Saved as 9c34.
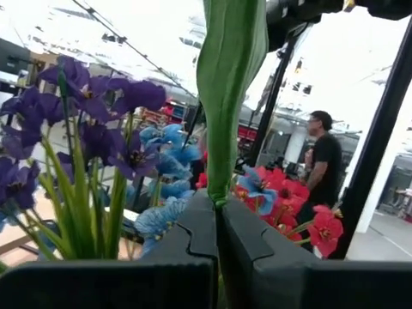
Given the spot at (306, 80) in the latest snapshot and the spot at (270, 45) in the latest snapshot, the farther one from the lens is the spot at (306, 80) in the latest snapshot.
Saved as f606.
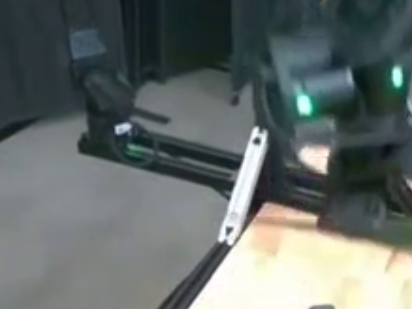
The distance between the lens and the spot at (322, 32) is 0.47 m.
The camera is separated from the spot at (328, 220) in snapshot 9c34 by 0.24 m.
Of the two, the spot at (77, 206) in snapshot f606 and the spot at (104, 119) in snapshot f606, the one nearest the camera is the spot at (104, 119) in snapshot f606.
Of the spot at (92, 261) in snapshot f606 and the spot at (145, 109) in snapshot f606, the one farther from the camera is the spot at (145, 109) in snapshot f606.
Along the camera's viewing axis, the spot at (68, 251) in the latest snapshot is 2.05 m out.
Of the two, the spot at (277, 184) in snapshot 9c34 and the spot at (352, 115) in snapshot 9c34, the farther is the spot at (352, 115) in snapshot 9c34.
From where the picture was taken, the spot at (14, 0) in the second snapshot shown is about 2.52 m away.
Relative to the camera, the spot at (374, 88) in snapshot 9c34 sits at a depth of 4.49 m.
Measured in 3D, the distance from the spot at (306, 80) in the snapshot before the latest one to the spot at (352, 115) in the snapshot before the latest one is 0.91 m.
